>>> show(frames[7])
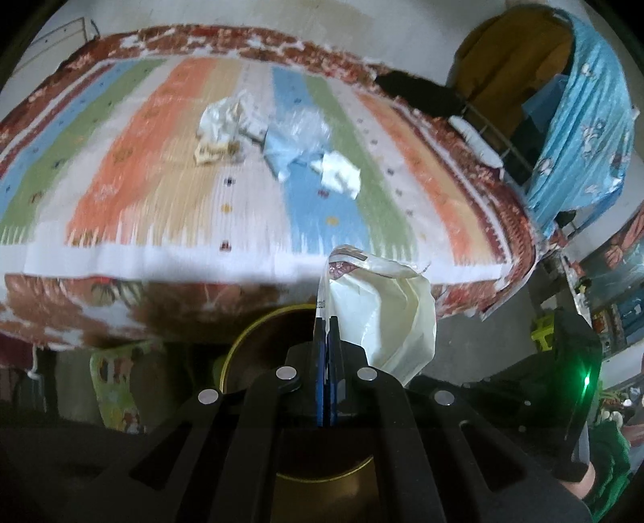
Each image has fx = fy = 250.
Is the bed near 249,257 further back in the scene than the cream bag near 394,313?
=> yes
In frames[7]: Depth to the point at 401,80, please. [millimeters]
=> 1012
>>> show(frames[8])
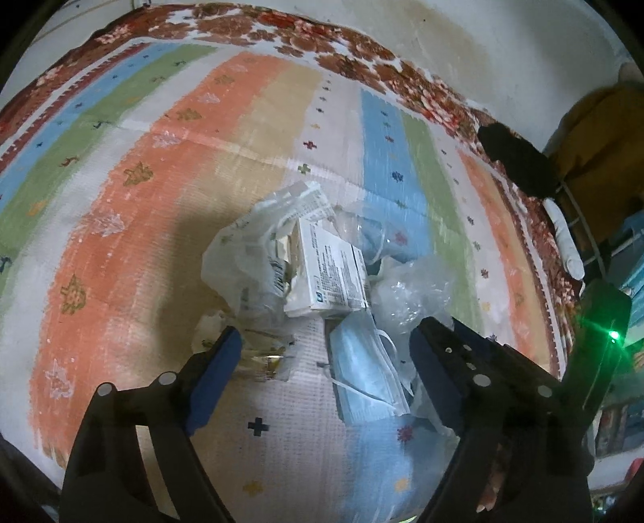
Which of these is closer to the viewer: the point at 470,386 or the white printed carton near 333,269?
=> point at 470,386
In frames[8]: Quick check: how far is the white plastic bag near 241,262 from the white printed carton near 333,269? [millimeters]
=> 72
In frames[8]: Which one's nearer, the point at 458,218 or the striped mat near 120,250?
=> striped mat near 120,250
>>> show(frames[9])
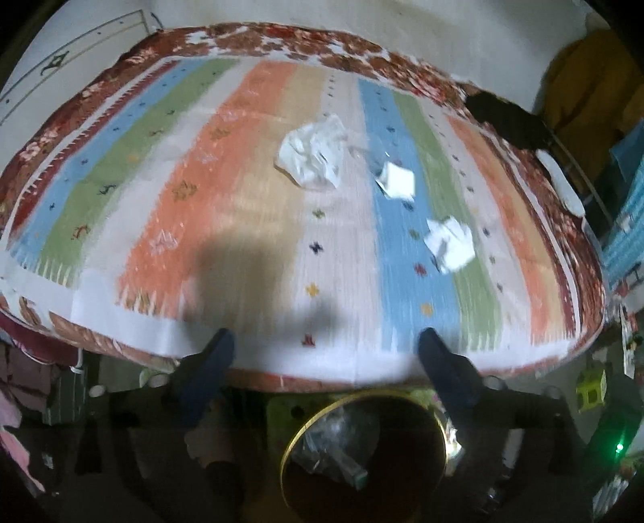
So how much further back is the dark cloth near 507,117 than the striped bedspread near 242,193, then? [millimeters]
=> 503
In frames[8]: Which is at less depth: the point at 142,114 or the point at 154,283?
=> point at 154,283
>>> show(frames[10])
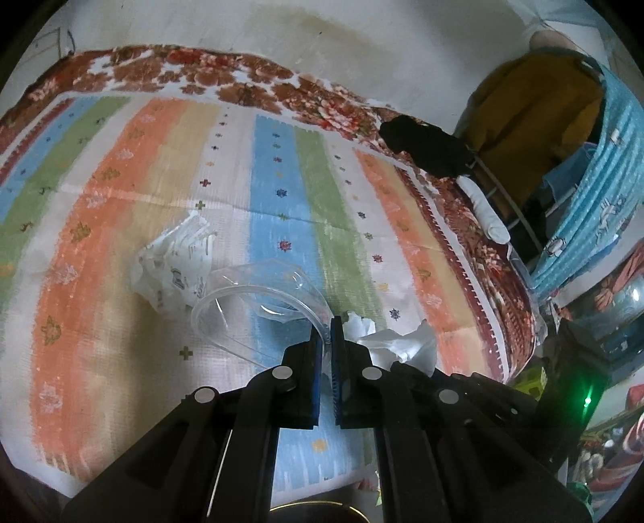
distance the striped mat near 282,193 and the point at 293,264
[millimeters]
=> 160
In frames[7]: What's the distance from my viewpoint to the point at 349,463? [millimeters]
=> 245
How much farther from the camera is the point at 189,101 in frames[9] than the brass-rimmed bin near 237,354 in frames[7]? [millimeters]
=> 132
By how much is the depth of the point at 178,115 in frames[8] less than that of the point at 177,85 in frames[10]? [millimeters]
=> 237
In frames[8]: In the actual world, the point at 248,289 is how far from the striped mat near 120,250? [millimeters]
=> 134
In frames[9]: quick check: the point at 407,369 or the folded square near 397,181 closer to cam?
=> point at 407,369
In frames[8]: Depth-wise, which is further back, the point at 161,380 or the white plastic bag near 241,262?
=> white plastic bag near 241,262
